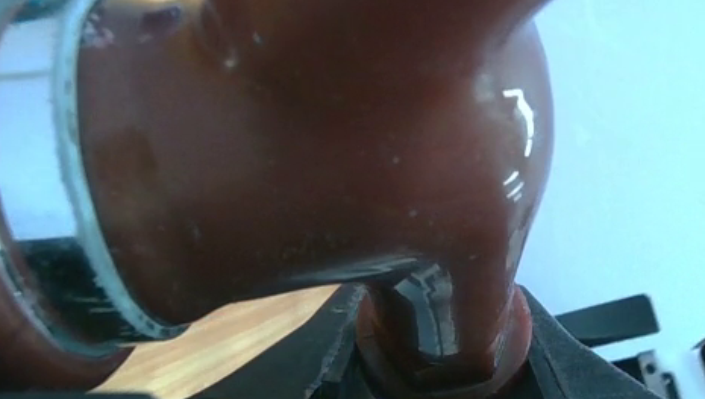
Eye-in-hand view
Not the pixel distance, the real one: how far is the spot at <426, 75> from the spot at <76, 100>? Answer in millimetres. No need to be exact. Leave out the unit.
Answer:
36
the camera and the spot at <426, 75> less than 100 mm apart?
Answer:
yes
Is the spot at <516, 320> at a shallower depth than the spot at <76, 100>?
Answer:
no
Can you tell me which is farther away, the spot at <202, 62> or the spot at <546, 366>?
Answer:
spot at <546, 366>
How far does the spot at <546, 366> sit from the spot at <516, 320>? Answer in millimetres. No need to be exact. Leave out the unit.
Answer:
16
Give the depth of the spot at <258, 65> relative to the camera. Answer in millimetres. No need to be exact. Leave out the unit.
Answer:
66
